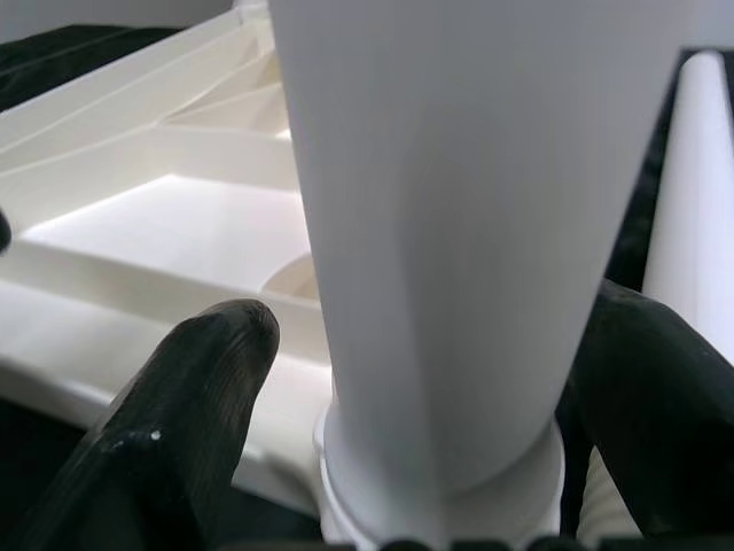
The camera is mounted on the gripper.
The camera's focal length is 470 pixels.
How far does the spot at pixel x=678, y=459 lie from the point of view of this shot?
0.062 metres, roughly.
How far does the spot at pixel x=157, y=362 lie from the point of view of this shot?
0.069 metres, roughly.
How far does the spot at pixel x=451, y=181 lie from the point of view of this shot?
0.041 metres, roughly.
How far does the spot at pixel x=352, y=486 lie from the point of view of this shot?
0.080 metres, roughly.
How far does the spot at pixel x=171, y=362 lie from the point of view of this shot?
0.067 metres, roughly.
